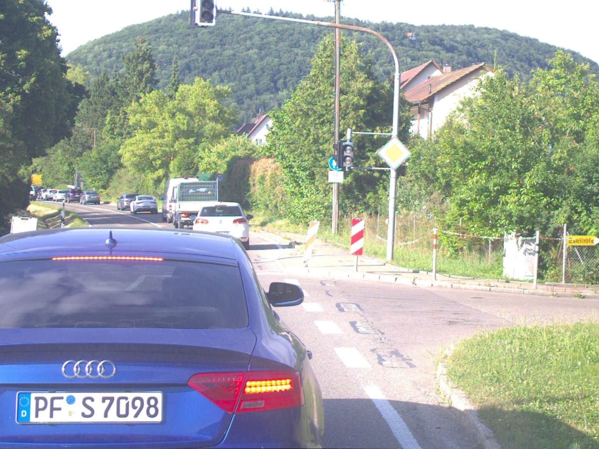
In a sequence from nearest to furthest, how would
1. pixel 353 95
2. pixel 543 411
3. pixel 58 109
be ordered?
pixel 543 411 < pixel 353 95 < pixel 58 109

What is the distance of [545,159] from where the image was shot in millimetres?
28247

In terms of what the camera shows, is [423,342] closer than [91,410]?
No

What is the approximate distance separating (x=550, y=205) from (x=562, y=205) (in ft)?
0.90

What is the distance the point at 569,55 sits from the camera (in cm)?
2858

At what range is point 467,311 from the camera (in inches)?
780

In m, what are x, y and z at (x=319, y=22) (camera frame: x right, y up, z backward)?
(0.48, 4.85, -31.03)

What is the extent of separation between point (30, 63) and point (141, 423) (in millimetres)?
67119

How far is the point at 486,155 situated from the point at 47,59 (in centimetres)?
4660

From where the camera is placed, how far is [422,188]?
45.5 m

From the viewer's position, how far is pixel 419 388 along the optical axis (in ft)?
35.4

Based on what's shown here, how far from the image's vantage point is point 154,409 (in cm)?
465

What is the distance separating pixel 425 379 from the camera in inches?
448

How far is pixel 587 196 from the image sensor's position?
27.6 metres

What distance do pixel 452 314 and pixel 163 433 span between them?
1441 cm

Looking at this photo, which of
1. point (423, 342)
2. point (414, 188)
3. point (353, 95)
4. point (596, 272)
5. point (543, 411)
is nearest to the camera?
point (543, 411)

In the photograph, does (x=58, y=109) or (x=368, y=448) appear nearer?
(x=368, y=448)

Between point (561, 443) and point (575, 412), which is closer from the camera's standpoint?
point (561, 443)

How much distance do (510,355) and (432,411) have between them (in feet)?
8.66

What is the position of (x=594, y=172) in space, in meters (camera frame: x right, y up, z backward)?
(6.29, 1.11, -27.48)

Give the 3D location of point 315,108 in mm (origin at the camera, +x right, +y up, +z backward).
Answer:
(666, 4860, -54023)

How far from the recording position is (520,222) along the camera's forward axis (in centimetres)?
2743

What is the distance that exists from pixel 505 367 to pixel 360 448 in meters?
3.22
